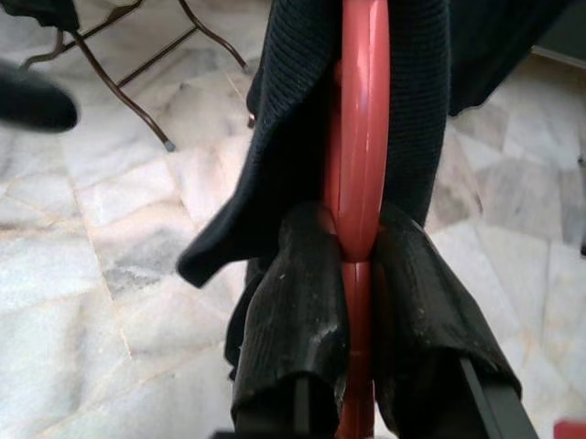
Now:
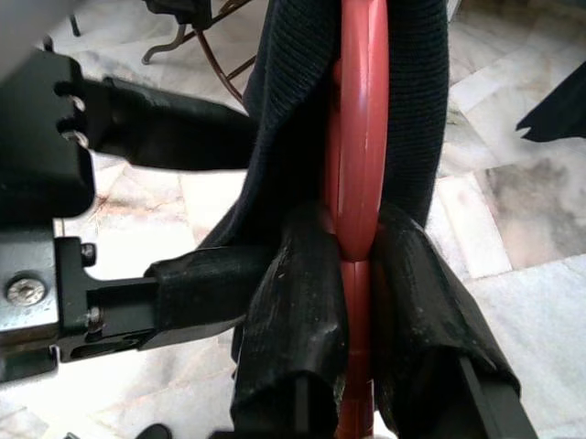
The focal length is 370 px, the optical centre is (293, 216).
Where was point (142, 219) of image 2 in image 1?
[33, 240]
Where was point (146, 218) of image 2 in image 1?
[39, 238]
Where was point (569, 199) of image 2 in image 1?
[446, 177]
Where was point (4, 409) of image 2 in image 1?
out of view
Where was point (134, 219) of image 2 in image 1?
[24, 241]
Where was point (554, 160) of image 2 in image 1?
hidden
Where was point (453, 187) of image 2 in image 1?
hidden
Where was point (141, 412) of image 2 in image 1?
out of view
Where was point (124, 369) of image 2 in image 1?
[24, 403]
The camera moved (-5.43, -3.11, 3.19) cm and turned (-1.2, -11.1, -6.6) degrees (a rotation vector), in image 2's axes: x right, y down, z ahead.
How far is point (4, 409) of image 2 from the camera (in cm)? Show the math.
Match in image 1: out of view, so can't triangulate
Estimated depth ≈ 74.4 cm
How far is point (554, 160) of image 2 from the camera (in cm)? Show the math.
Match in image 1: hidden, so can't triangulate
Estimated depth ≈ 113.8 cm
